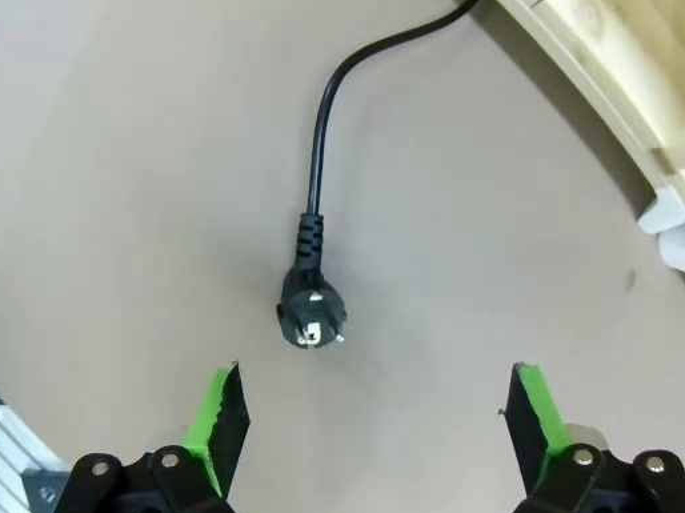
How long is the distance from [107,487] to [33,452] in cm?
41.8

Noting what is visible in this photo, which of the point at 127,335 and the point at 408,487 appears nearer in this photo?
the point at 127,335

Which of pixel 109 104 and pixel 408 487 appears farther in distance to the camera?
pixel 408 487

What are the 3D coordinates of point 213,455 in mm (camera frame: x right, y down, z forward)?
(-31, 47, 107)

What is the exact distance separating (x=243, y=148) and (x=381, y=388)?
166mm

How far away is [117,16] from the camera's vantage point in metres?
0.26

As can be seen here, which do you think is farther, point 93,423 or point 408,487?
point 408,487

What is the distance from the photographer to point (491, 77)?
29.2cm

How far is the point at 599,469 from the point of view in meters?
0.08

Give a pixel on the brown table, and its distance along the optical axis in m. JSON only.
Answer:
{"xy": [100, 115], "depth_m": 0.260}

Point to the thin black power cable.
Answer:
[319, 147]

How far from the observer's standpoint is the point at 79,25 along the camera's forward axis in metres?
0.26

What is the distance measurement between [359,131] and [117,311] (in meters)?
0.18

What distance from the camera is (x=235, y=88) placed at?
27.1cm

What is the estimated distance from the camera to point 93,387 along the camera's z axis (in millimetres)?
262

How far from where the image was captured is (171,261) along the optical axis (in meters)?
0.27

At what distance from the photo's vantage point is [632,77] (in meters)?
0.23

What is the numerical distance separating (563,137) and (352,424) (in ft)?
0.77

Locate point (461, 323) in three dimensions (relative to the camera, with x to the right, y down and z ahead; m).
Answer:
(0.074, 0.042, 0.294)
